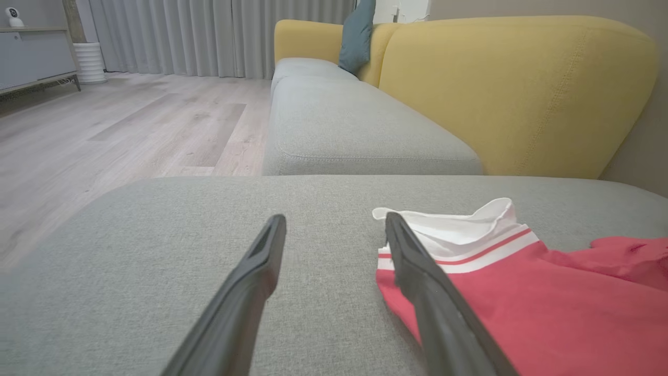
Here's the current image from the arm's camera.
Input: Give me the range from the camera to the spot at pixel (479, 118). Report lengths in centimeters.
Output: Roughly 73.4 cm from the viewpoint.
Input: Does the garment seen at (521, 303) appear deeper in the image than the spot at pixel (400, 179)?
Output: No.
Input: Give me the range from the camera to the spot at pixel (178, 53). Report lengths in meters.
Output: 3.055 m or so.
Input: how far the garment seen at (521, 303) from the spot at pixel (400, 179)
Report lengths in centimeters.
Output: I get 26.6 cm.
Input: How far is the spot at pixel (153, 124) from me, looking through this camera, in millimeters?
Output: 1601 mm from the camera.
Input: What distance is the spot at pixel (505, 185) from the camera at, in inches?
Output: I'd say 16.9 in.
